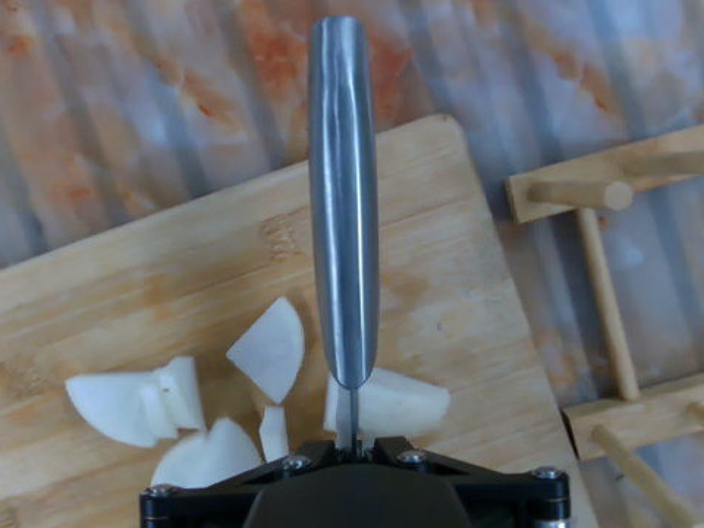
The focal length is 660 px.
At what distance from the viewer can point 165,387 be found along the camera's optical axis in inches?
10.61

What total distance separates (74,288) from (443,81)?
0.632 feet

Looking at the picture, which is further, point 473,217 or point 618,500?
point 618,500

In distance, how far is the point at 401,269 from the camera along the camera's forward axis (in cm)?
29.7

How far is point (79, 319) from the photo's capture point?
30.3 centimetres

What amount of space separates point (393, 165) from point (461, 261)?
5.3cm

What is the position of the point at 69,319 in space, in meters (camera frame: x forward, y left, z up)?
(0.303, 0.128, -0.025)

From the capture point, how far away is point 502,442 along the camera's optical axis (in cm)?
30.2

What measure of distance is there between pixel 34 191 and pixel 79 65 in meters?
0.06

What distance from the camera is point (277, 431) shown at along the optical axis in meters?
0.28

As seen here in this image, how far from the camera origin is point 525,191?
11.55 inches

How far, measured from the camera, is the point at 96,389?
0.958 ft

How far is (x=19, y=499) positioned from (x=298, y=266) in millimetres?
170

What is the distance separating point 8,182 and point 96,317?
0.08m

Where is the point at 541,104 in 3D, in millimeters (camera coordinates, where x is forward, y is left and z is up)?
(305, -87, 73)

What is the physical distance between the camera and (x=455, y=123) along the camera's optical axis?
29.2 cm

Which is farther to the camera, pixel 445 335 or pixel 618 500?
pixel 618 500

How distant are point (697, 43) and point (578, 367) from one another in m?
0.16

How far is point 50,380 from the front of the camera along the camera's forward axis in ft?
1.00

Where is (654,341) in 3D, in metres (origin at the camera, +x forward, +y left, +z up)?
(0.313, -0.144, -0.037)
